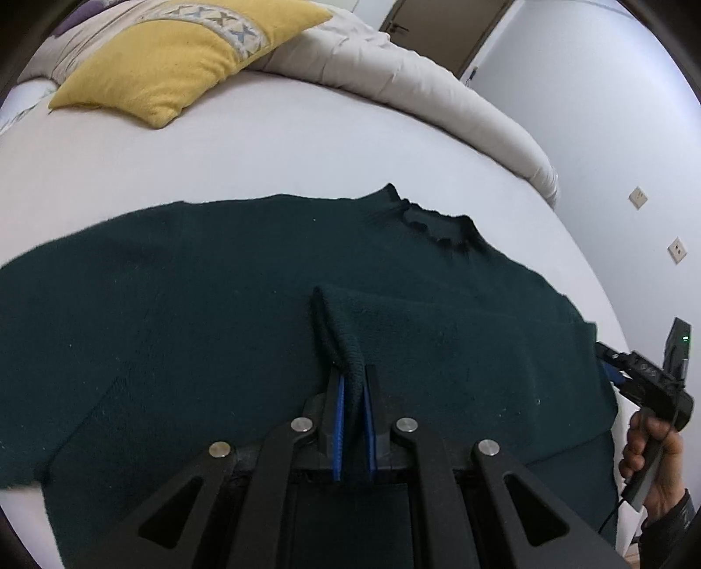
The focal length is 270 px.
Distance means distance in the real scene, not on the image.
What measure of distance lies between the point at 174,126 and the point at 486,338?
0.352 m

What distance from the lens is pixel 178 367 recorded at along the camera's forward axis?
94 millimetres

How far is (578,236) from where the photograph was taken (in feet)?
3.206

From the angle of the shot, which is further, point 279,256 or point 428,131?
point 428,131

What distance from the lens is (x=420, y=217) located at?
21.2cm

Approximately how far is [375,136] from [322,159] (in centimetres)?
14.0

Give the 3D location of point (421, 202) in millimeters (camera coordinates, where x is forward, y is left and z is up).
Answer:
(253, -70, 100)

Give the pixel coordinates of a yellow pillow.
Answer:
[174, 65]

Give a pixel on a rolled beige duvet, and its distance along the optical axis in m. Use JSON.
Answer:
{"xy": [415, 91], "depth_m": 0.421}

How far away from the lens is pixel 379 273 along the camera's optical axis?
6.52 inches

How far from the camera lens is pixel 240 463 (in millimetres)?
62

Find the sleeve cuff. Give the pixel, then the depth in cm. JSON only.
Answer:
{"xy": [339, 332], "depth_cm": 12.4}

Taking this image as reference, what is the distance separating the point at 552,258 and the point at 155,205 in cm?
50.1

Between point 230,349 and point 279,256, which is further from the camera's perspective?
point 279,256

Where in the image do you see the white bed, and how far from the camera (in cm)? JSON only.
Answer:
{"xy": [271, 143], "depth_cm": 22.2}

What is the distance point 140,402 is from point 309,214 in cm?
14.2

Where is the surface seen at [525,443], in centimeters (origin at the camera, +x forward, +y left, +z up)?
(14.1, -12.3, -10.0)

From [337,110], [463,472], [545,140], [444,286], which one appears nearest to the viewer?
[463,472]

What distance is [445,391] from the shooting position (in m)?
0.139

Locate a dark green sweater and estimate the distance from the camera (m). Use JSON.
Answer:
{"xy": [184, 289], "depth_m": 0.109}

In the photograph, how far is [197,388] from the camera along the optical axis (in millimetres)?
94

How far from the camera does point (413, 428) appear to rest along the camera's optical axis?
0.076 meters
